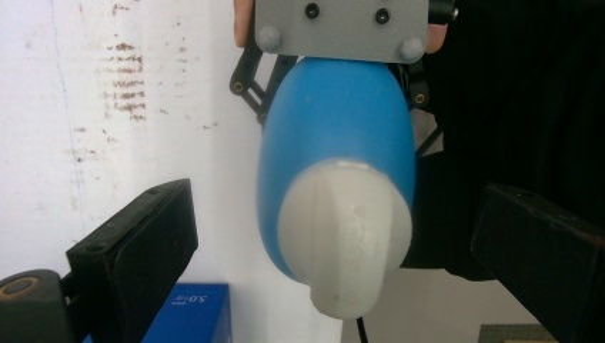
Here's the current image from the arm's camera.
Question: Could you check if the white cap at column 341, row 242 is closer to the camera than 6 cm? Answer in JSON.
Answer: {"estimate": false}

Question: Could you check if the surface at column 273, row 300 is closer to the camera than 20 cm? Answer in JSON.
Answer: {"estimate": false}

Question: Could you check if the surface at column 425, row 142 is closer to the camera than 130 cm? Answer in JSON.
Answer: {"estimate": true}

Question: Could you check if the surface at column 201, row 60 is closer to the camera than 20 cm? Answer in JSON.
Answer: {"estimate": false}

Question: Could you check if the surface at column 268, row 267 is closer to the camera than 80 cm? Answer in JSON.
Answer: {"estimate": true}

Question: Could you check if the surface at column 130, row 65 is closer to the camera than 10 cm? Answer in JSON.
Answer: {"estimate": false}

